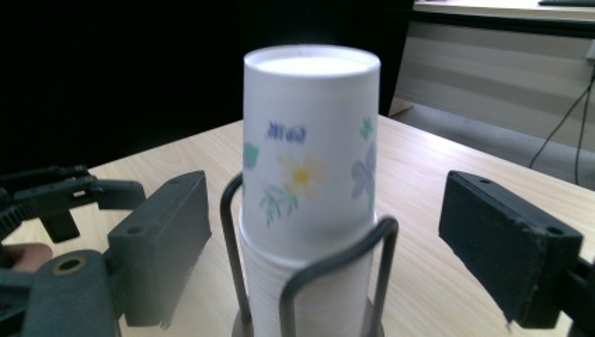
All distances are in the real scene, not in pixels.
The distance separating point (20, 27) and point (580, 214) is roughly 87 centimetres.
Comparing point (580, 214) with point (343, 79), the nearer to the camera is point (343, 79).
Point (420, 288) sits 25 centimetres from the camera.
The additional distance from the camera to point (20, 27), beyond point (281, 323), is 41 centimetres.
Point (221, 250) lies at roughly 29 centimetres from the camera.
